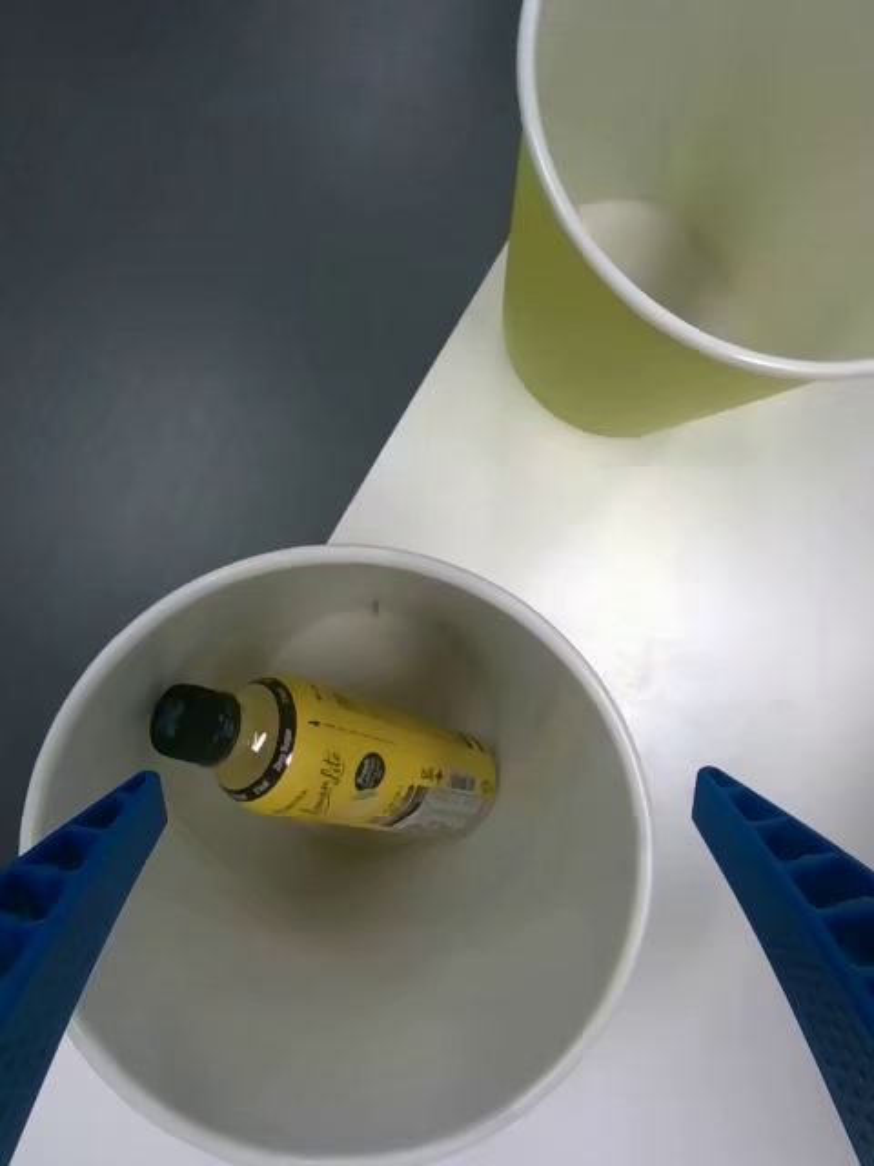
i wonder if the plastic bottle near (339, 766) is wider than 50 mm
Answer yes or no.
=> Yes.
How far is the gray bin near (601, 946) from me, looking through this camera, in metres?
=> 0.250 m.
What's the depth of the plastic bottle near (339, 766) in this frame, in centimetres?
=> 31.7 cm.
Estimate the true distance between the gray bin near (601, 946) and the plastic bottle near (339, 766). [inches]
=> 5.1 in.
